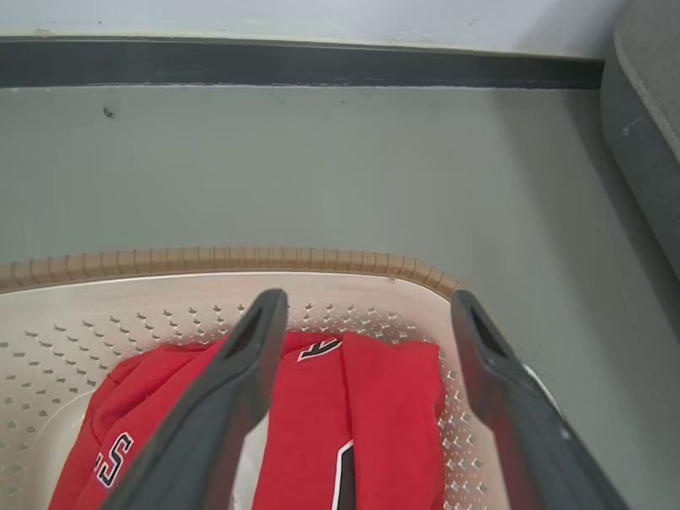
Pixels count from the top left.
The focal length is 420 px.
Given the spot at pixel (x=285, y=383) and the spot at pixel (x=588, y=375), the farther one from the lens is the spot at pixel (x=588, y=375).
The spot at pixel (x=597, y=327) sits 393 mm from the camera.
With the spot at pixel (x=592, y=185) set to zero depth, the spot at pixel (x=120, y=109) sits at -83 mm.
